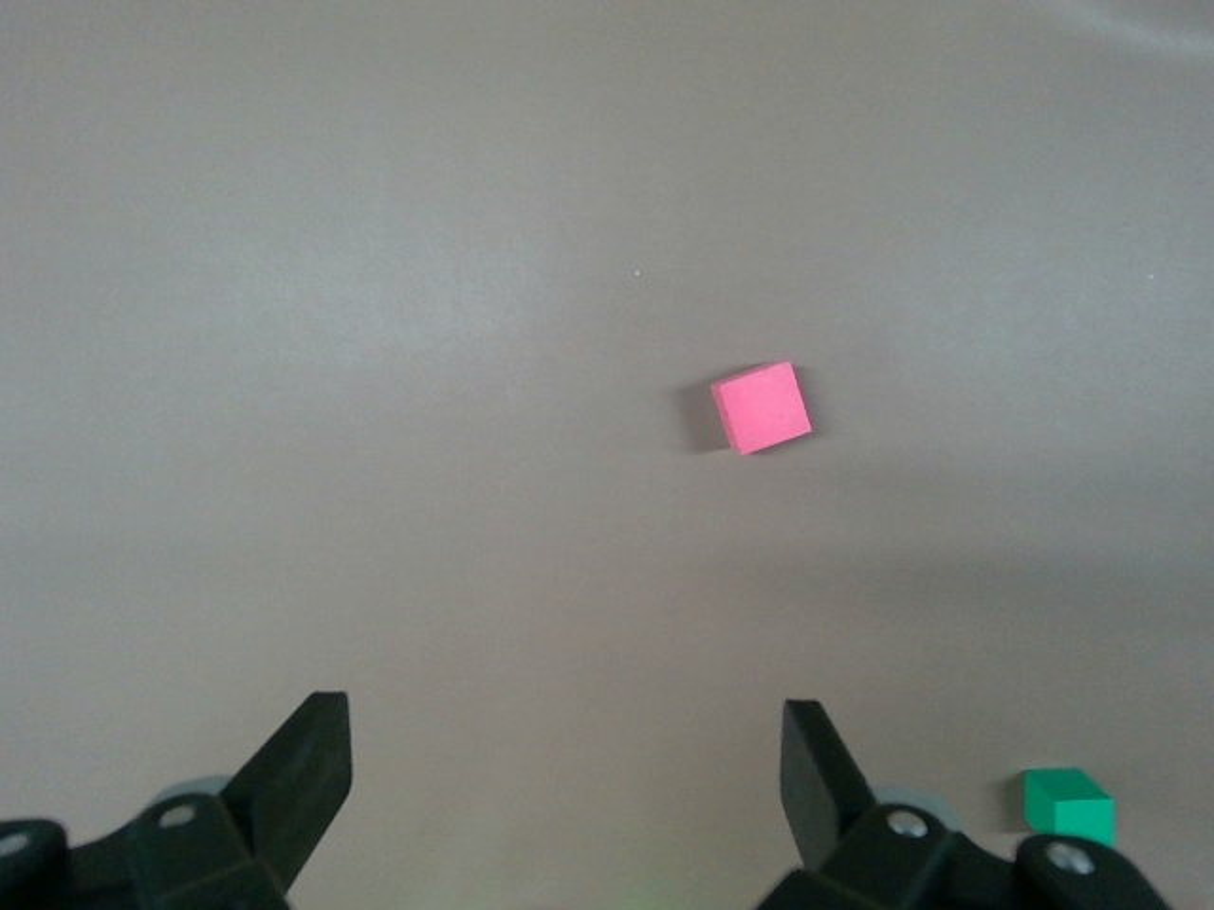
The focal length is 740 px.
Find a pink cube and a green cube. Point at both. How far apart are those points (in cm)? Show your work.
Pink cube: at (761, 402), depth ≈ 57.8 cm
Green cube: at (1065, 800), depth ≈ 63.0 cm
Difference across the image ≈ 43.7 cm
Depth difference = 63.0 - 57.8 = 5.2 cm
Distance = √(difference across the image² + depth difference²) = √(43.7² + 5.2²) = 44.0 cm
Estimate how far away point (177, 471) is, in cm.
66.1
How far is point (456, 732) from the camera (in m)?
0.684
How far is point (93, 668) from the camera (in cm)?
68.7
